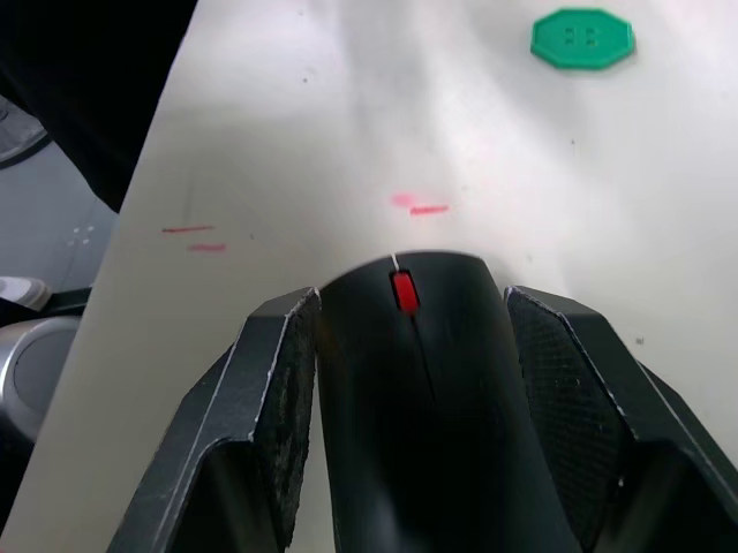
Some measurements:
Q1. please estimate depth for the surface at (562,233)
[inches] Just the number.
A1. 6.3

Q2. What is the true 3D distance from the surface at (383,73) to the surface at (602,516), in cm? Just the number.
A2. 20.4

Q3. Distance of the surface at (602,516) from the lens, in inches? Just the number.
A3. 2.5

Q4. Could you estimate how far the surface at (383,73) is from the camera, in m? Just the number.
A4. 0.219

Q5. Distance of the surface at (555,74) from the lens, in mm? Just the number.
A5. 204

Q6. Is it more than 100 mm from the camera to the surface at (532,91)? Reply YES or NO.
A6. YES.

